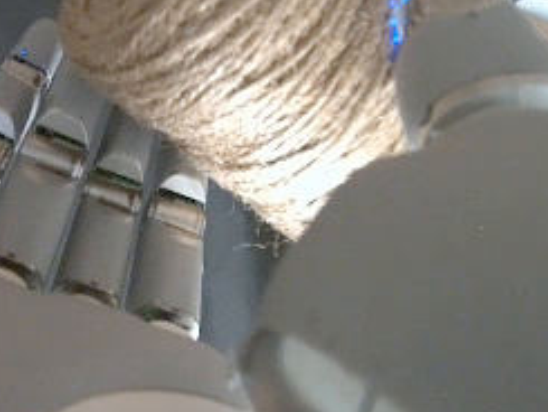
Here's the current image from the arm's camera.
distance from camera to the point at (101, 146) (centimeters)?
The depth is 11.5 centimeters.
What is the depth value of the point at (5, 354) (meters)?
0.057 meters or so.
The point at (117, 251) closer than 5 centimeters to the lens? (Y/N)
N
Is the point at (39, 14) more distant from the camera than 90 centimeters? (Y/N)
N
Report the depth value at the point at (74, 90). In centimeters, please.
Around 11.4 centimeters.
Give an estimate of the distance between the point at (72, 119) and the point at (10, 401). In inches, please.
I get 2.9 inches.
